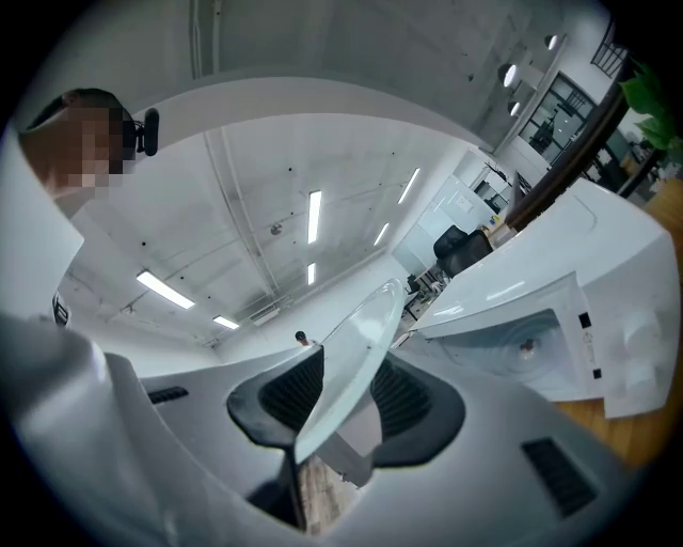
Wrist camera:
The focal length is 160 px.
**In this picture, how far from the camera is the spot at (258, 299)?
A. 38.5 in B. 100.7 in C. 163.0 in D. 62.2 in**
C

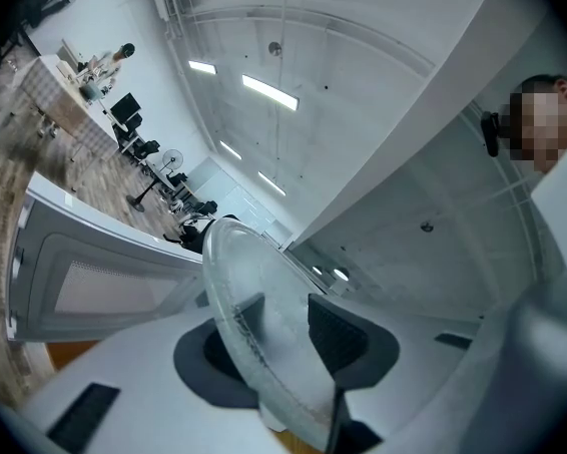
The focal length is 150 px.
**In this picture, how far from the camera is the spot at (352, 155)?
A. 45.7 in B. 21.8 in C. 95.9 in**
C

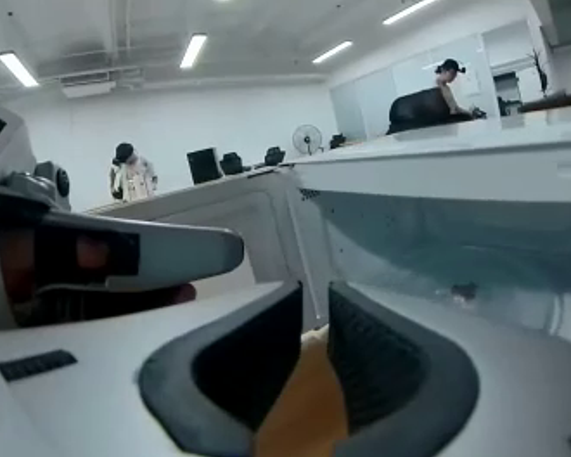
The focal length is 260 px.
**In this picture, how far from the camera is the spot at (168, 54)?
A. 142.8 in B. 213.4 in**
A

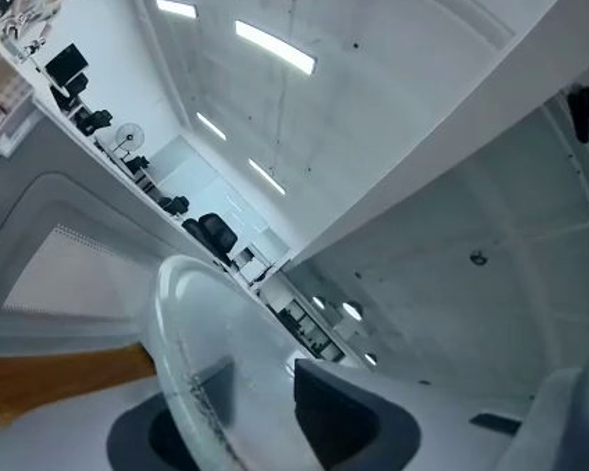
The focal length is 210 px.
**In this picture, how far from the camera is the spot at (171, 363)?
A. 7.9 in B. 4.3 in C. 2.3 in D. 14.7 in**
C

